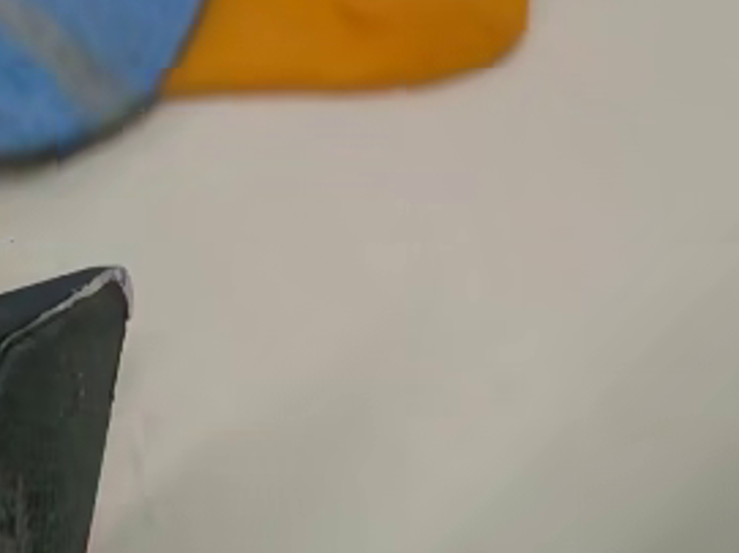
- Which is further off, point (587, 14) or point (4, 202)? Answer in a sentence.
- In this photo, of point (587, 14) and point (4, 202), the more distant one is point (587, 14).
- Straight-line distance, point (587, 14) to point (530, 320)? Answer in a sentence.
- The real-world distance between point (587, 14) and point (530, 320) is approximately 9 centimeters.
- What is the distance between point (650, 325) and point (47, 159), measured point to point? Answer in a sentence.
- The distance of point (650, 325) from point (47, 159) is about 11 centimeters.
